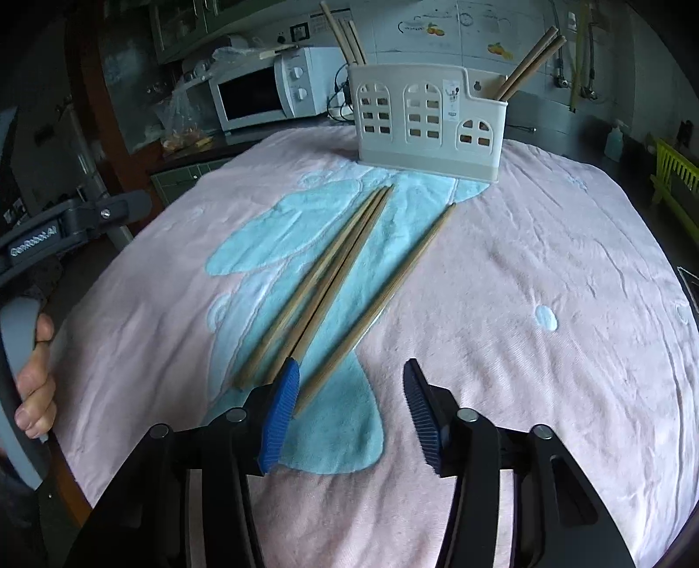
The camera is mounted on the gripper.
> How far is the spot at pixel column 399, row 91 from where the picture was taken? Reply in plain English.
In this image, the depth of the spot at pixel column 399, row 91 is roughly 24.0 centimeters.
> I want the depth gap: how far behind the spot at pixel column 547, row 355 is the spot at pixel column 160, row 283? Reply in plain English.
The spot at pixel column 160, row 283 is farther from the camera than the spot at pixel column 547, row 355 by 9.2 centimeters.
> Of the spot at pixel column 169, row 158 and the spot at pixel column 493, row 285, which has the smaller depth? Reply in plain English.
Measured from the camera, the closer of the spot at pixel column 169, row 158 and the spot at pixel column 493, row 285 is the spot at pixel column 493, row 285.
